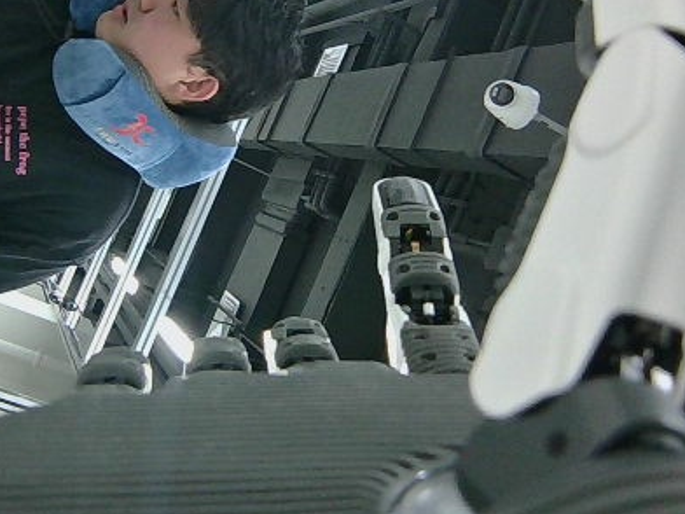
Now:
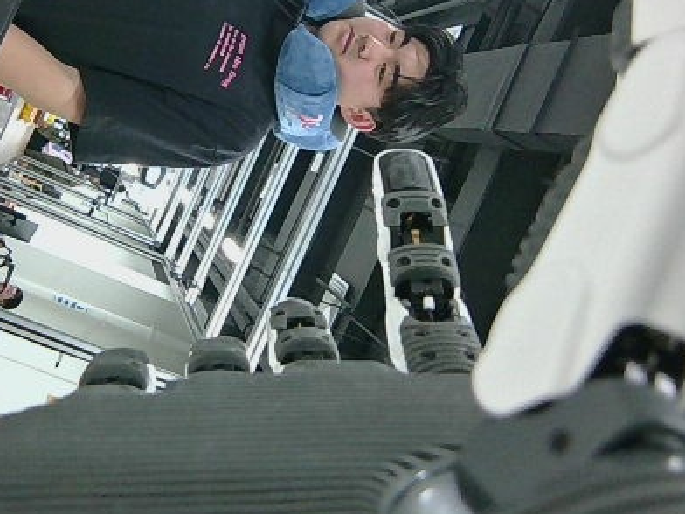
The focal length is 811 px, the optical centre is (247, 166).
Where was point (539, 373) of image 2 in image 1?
on the gripper
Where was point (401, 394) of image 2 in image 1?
on the gripper
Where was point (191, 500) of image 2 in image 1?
on the gripper
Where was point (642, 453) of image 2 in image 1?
on the gripper
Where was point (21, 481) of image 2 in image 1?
on the gripper
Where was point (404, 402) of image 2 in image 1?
on the gripper
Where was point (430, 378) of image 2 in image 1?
on the gripper
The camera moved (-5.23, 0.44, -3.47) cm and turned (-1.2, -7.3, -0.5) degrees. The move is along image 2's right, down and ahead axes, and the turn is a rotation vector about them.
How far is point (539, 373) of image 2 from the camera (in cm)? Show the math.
In image 1: it moves with the camera, so can't triangulate
Depth ≈ 7.3 cm
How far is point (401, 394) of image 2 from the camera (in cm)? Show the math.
In image 1: it moves with the camera, so can't triangulate
Depth ≈ 8.9 cm
